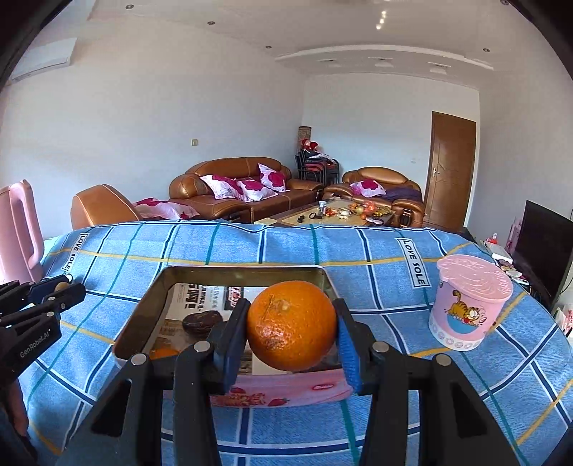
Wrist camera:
Between the pink tin at (287, 393) and the orange at (292, 335), the one closer to the camera is the orange.
The width of the orange at (292, 335) is 44 millimeters.
The 3D distance between the orange at (292, 335) and the pink tin at (287, 393) comes to 76 millimeters.
